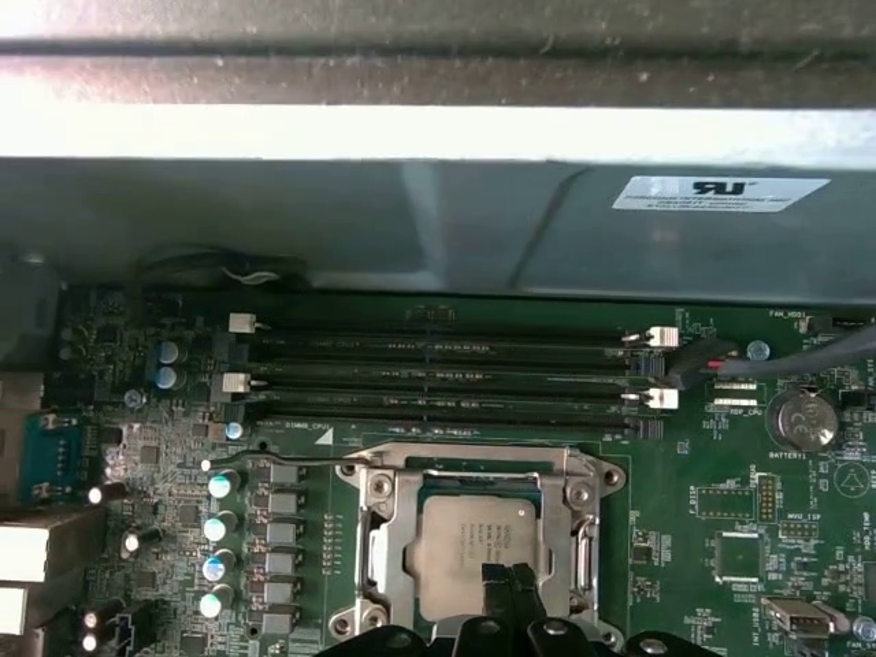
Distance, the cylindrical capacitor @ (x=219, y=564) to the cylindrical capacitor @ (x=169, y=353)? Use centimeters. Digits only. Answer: 7.7
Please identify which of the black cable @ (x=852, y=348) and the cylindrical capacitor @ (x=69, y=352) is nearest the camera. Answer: black cable
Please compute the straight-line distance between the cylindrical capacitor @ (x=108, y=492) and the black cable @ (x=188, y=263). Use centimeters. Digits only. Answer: 9.3
